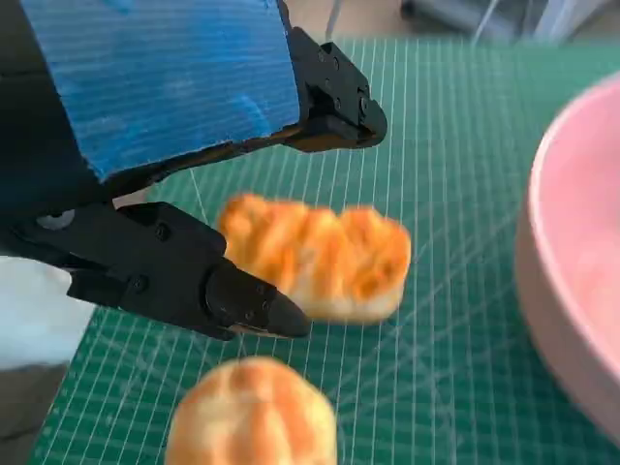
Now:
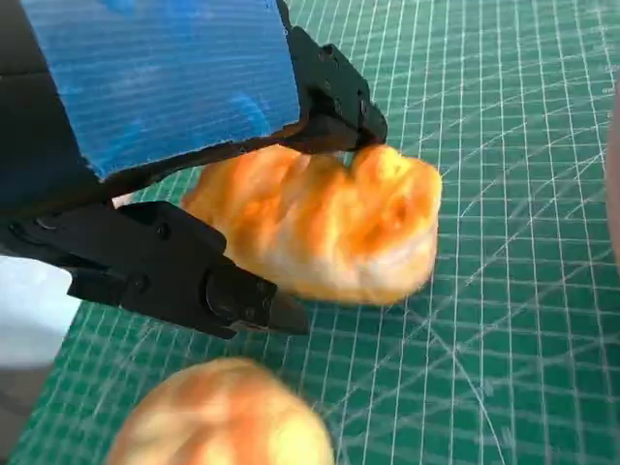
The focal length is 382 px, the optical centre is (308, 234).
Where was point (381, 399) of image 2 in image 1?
[364, 386]
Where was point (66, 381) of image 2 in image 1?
[84, 381]
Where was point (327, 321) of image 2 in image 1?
[322, 330]
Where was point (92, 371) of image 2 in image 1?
[111, 373]
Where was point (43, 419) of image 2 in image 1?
[66, 414]
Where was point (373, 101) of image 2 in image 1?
[349, 159]
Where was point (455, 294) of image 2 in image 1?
[414, 311]
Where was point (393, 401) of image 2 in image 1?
[373, 387]
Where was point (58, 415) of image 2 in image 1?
[81, 412]
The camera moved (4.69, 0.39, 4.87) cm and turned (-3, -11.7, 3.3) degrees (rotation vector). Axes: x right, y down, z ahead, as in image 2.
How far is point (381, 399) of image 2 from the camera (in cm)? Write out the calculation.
Same point in image 1: (364, 386)
Lens distortion: small
Without the rotation = (364, 386) rotated by (3, 11.7, -3.3) degrees = (454, 365)
Disparity in x = 454 − 381 = 73 px
Pixels from centre = 454 − 308 = 146 px
Depth = (focal length × move right − pixels from centre × move ahead) / disparity = (382 × 4.69 − 146 × 4.87) / 73 = (1791.58 − 711.02) / 73 = 1080.56 / 73 = 14.8 cm
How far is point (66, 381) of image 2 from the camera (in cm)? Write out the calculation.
Same point in image 1: (84, 381)
Lens distortion: small
Without the rotation = (84, 381) rotated by (3, 11.7, -3.3) degrees = (189, 356)
Disparity in x = 189 − 66 = 123 px
Pixels from centre = 189 − 308 = -119 px
Depth = (focal length × move right − pixels from centre × move ahead) / disparity = (382 × 4.69 − (-119) × 4.87) / 123 = (1791.58 − (-579.53)) / 123 = 2371.11 / 123 = 19.3 cm
